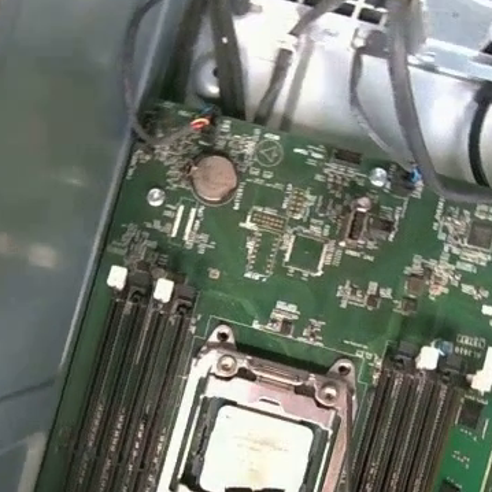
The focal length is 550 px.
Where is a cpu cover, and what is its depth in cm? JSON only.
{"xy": [270, 369], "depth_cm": 23.8}
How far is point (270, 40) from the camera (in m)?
0.264
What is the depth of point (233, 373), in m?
0.238
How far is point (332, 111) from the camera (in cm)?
26.0
